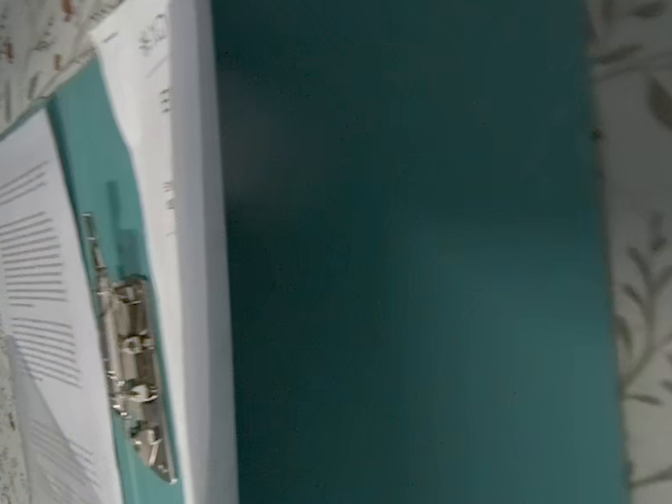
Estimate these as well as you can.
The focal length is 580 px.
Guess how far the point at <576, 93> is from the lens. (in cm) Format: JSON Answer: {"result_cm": 13.3}
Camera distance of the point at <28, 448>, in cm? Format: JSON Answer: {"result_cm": 47.1}
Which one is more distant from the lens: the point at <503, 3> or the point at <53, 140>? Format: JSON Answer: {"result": "point at <53, 140>"}
